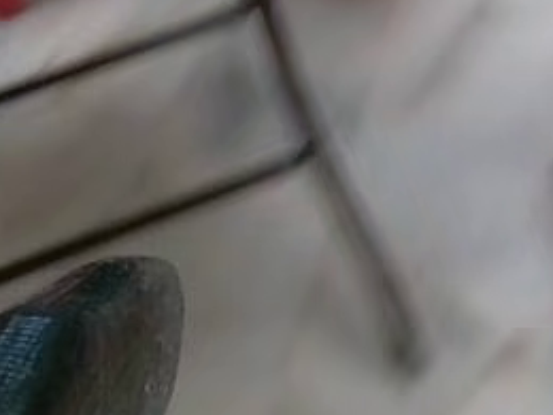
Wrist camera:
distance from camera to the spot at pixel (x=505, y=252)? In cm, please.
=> 91.0 centimetres.
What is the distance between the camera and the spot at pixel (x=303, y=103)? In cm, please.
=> 87.3 centimetres.
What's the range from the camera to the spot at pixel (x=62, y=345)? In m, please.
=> 0.074 metres.
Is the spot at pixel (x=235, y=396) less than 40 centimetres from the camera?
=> No.
